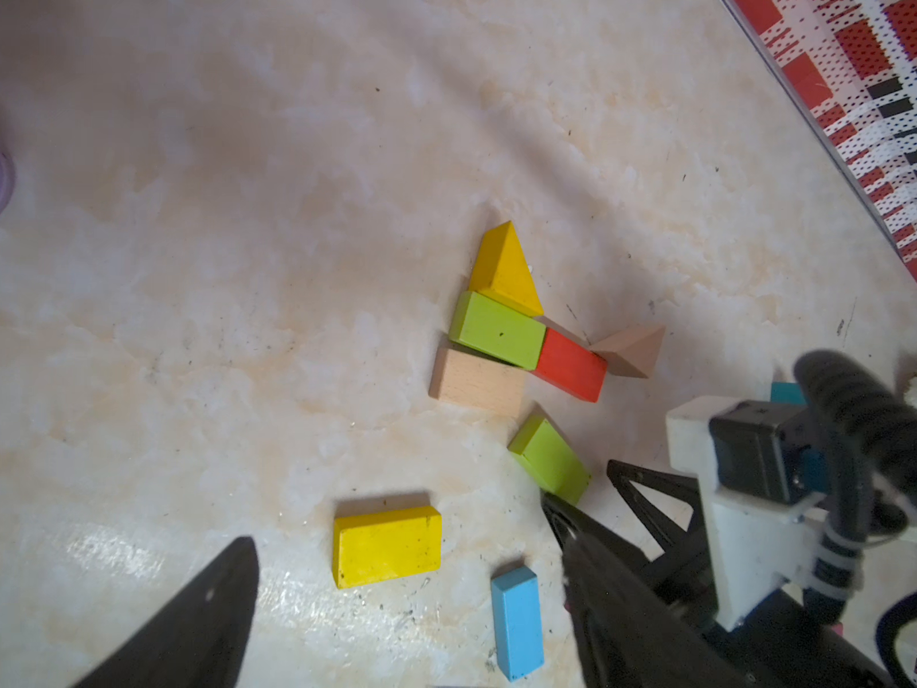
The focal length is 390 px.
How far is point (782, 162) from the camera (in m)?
0.39
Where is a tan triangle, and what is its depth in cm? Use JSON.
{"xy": [630, 351], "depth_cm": 26.5}
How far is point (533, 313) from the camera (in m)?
0.24
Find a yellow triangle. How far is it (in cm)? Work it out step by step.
Pixel: (506, 270)
Edge pixels: (468, 288), (528, 267)
Apparent span = √((528 − 468)² + (288 − 267)²) = 64 px
Physical span ≈ 3.7 cm
Distance = focal length × physical span / apparent span = 390 × 3.7 / 64 = 22.5 cm
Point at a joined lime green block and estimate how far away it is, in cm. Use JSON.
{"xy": [497, 328], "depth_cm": 24.0}
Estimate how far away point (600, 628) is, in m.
0.08
